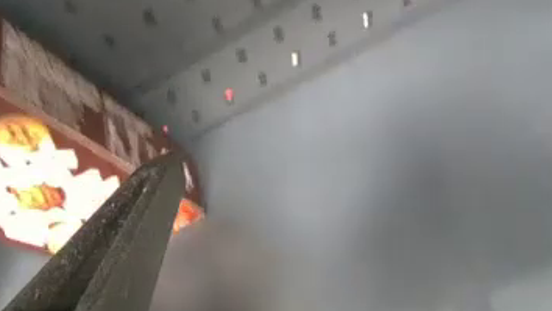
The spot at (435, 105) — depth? The spot at (435, 105) is at a depth of 0.279 meters.
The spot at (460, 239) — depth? The spot at (460, 239) is at a depth of 0.240 meters.
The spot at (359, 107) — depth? The spot at (359, 107) is at a depth of 0.301 meters.
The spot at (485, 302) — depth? The spot at (485, 302) is at a depth of 0.222 meters.
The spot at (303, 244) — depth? The spot at (303, 244) is at a depth of 0.277 meters.
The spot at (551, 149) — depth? The spot at (551, 149) is at a depth of 0.239 meters.
